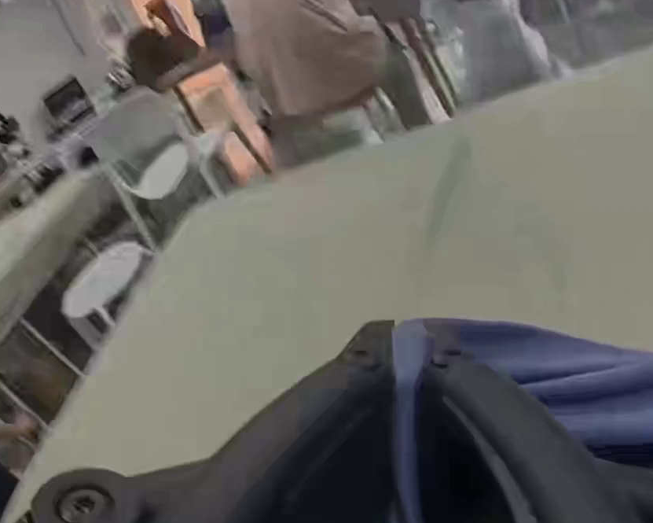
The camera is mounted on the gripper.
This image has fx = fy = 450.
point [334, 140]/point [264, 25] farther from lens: Point [334, 140].
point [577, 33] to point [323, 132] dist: 1.6m.
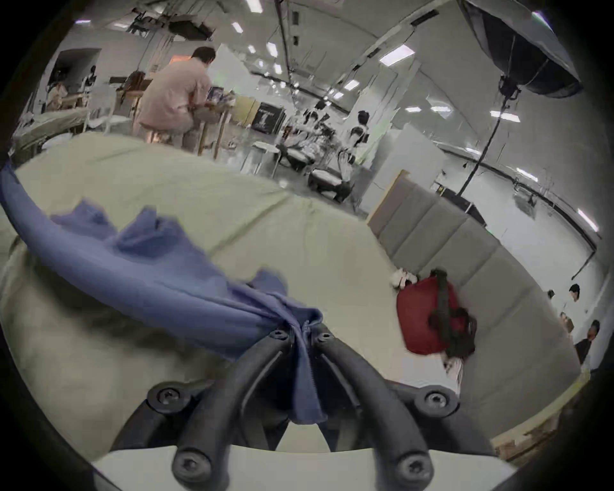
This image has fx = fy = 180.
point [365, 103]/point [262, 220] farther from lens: Point [365, 103].
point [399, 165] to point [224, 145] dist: 3.0m.
